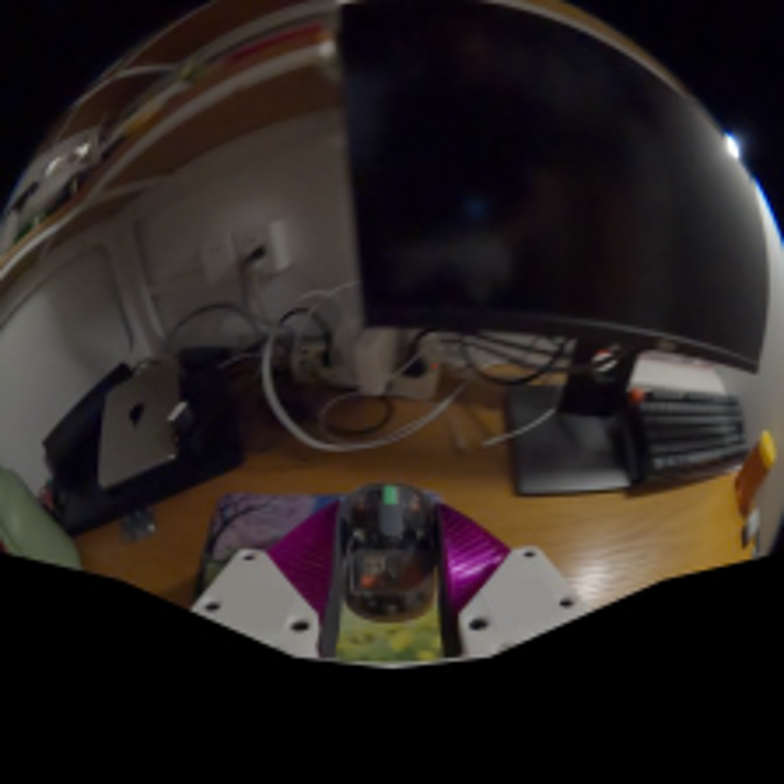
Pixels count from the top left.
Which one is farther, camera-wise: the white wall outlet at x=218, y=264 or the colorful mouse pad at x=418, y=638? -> the white wall outlet
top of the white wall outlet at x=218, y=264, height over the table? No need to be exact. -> 251 mm
